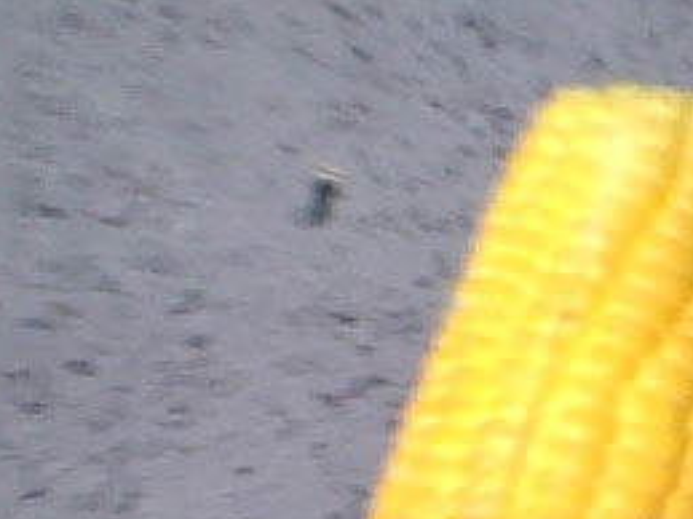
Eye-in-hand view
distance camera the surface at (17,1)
It's 24.2 cm away.
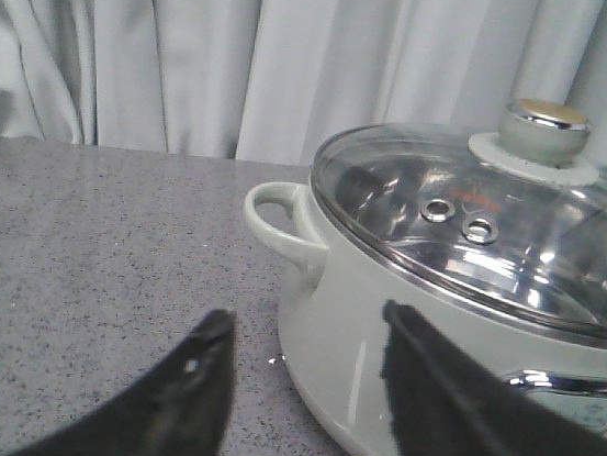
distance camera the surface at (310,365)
It's 29.8 cm away.
